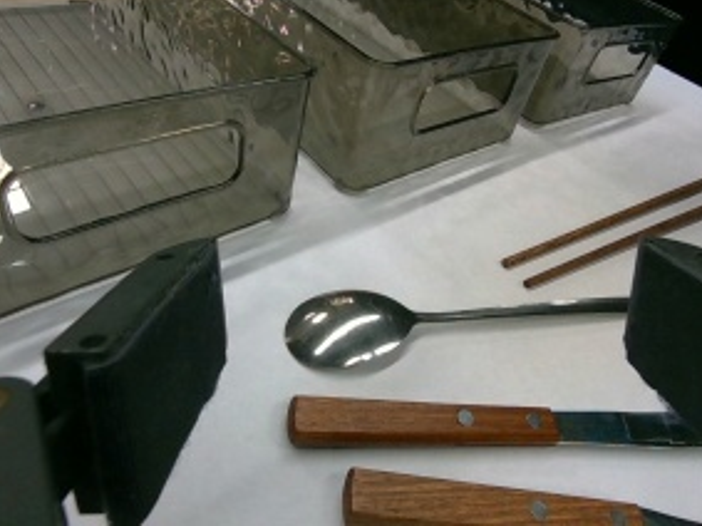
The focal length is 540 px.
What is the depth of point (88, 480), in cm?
6.4
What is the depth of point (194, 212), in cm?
22.0
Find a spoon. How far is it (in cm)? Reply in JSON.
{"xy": [351, 326], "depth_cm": 22.1}
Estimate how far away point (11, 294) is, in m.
0.18
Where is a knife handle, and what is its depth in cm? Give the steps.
Pixel: (331, 420)
Edge pixels: (288, 421), (554, 421)
Size in pixels = 554 - 288 = 266 px
Actual size ≈ 9.6 cm
Distance from the camera = focal length · actual size / size in pixels = 540 · 9.6 / 266 = 19.5 cm
